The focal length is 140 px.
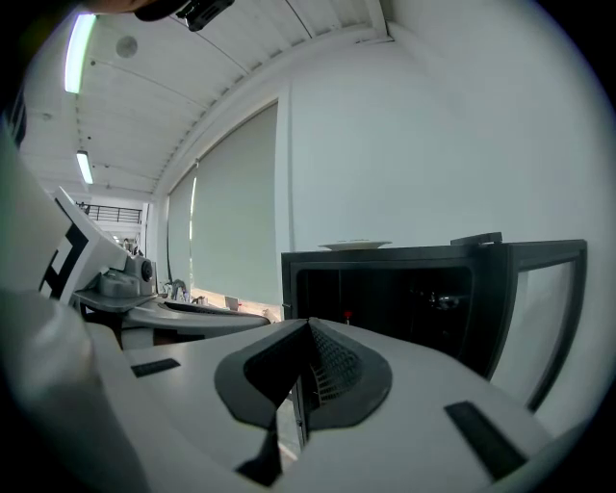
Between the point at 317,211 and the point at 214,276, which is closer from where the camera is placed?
the point at 317,211

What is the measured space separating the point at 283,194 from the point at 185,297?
2.00 metres

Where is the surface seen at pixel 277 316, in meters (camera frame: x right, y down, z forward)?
(-0.227, 0.497, 0.990)

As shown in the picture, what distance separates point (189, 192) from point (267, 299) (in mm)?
2209

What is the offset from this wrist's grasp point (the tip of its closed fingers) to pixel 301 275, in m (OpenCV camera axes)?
(-0.007, 0.003, 0.182)

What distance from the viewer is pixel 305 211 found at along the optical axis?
2.300 feet

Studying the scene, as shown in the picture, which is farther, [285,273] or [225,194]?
[225,194]

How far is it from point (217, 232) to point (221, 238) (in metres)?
0.12

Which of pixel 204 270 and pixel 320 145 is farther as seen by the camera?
pixel 204 270

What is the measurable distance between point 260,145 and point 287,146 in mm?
550

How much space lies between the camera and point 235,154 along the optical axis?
4.154ft

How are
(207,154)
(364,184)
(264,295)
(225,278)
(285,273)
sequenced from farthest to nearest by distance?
1. (207,154)
2. (225,278)
3. (264,295)
4. (364,184)
5. (285,273)

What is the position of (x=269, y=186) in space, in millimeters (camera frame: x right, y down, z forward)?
(-288, -456, 1010)

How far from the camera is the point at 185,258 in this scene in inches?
72.62

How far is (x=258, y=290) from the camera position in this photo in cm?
106.9

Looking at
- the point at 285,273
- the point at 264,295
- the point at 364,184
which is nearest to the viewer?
the point at 285,273

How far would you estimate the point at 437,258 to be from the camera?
180mm

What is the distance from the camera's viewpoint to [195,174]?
1.76 m

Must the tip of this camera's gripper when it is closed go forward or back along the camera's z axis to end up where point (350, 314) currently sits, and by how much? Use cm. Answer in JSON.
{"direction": "forward", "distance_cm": 38.2}

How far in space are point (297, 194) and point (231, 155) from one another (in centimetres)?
119.9

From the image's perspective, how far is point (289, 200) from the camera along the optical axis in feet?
2.41

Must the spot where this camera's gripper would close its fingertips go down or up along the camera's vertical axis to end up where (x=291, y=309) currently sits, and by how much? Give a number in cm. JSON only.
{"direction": "down", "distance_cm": 7.2}

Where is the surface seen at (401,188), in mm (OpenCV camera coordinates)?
(366, -236, 494)

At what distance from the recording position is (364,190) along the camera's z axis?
1.861 feet

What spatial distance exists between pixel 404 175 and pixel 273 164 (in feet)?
2.95

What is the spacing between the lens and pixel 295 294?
278 mm

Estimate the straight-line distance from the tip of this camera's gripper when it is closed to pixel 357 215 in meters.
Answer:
0.56
